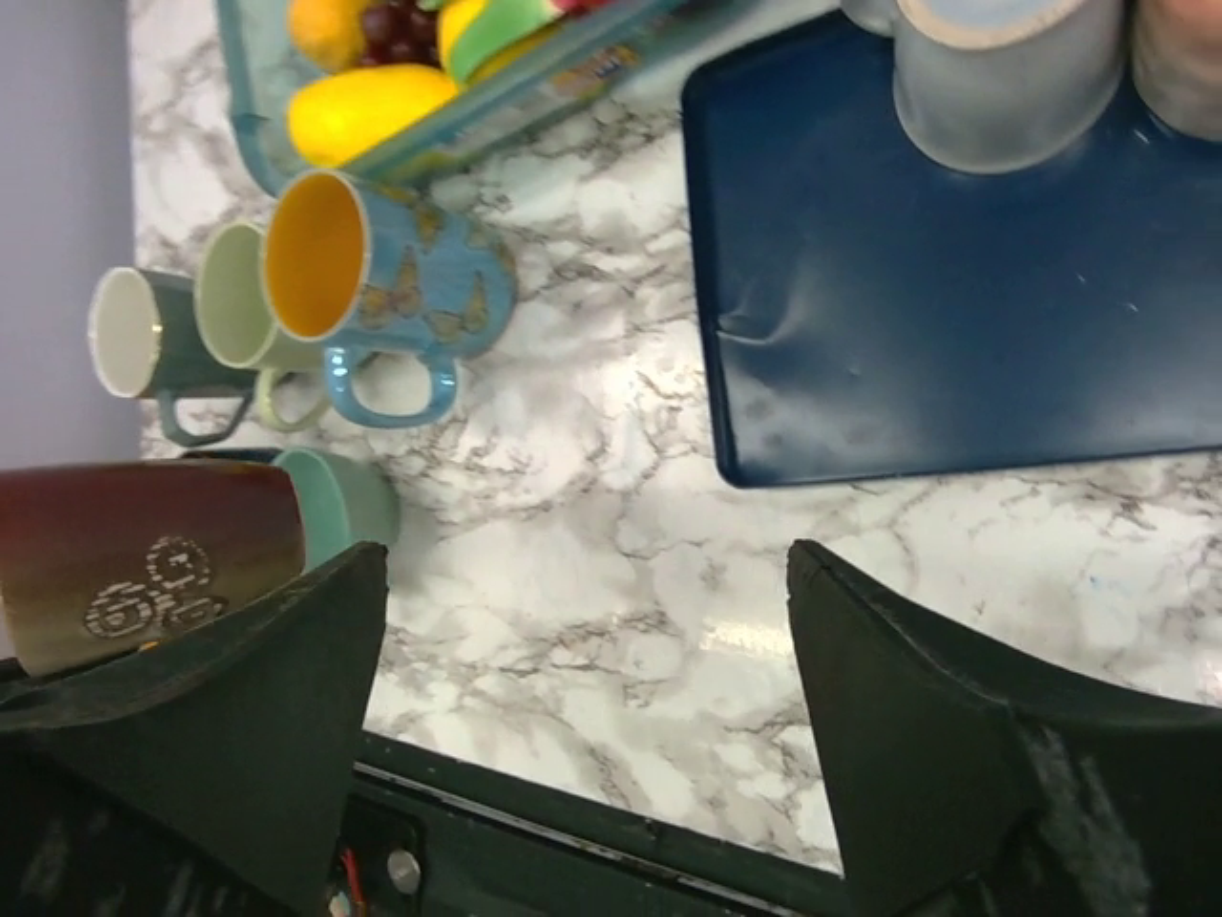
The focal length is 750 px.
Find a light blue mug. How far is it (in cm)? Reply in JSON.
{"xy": [371, 272], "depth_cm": 35.2}
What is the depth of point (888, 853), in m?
0.095
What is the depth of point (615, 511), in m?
0.420
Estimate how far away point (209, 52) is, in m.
0.599
